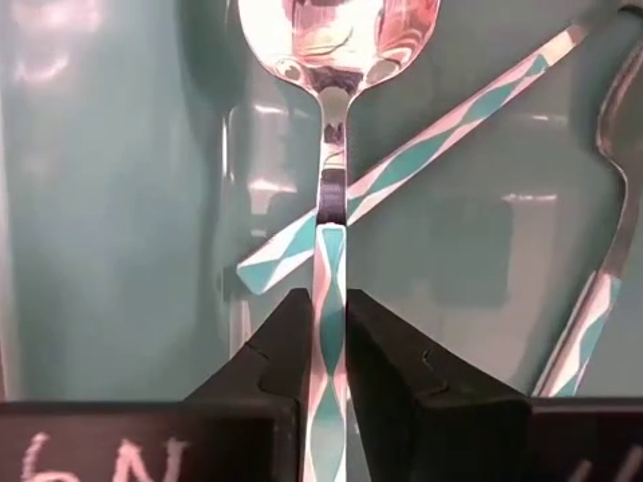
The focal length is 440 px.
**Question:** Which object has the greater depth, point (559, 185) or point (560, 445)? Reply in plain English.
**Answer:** Of point (559, 185) and point (560, 445), the more remote from the camera is point (559, 185).

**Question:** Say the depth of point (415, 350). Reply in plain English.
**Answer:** Point (415, 350) sits 7.4 cm from the camera.

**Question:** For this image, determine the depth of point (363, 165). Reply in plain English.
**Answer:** Point (363, 165) is at a depth of 12.3 cm.

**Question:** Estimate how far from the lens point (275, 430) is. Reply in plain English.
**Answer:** Point (275, 430) has a depth from the camera of 3.6 cm.

